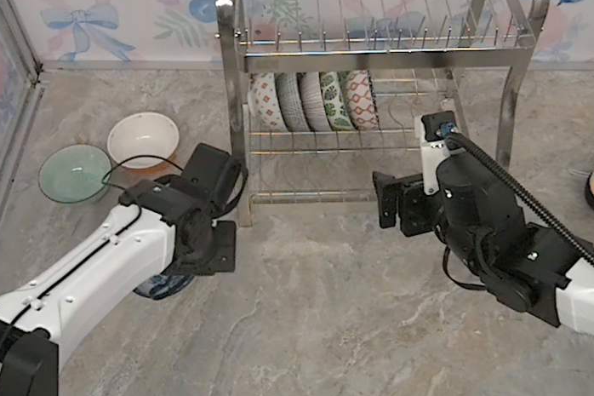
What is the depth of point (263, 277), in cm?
95.6
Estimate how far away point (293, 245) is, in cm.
99.4
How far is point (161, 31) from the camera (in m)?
1.213
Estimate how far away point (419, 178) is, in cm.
73.4
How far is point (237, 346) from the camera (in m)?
0.888
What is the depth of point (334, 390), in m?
0.853
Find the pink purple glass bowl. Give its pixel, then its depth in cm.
(315, 109), 102.3 cm
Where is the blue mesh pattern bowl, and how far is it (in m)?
(362, 100), 1.024 m
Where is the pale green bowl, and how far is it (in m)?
(71, 170), 1.028 m
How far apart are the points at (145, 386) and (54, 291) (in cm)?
42.4
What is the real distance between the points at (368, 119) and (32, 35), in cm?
66.9
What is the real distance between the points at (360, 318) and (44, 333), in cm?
54.6
